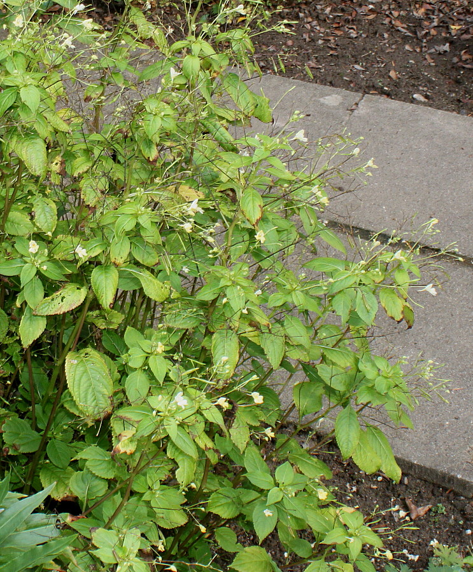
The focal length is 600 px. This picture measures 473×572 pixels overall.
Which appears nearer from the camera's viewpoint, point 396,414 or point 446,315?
point 396,414

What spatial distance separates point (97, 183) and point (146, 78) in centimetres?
36

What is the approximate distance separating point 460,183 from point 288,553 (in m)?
2.80

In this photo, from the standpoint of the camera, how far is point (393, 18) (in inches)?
233

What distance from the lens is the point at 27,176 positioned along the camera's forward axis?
2.10 m

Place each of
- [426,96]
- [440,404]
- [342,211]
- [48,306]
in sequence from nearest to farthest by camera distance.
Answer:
[48,306] < [440,404] < [342,211] < [426,96]

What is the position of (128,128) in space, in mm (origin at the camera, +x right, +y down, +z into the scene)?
(-342, -501, 1910)

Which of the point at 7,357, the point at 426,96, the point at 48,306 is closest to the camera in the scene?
the point at 48,306

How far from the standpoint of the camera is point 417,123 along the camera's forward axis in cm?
451

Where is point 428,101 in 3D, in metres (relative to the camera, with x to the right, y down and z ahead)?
(1.61, -1.55, 5.04)

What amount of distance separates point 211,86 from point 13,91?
0.60 m

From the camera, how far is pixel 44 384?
2.07 m

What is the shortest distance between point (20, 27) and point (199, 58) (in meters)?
0.52

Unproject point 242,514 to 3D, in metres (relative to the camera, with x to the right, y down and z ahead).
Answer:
(0.02, 0.80, 2.09)

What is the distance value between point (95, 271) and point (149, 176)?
533mm

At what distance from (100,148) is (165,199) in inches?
12.1

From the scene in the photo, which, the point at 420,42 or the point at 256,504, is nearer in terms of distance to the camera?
the point at 256,504

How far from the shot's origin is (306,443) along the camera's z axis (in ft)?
8.77

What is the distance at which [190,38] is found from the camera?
176 centimetres

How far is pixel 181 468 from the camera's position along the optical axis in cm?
154

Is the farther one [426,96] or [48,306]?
[426,96]

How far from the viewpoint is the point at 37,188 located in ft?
6.13

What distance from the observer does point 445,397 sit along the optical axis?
2.74 metres
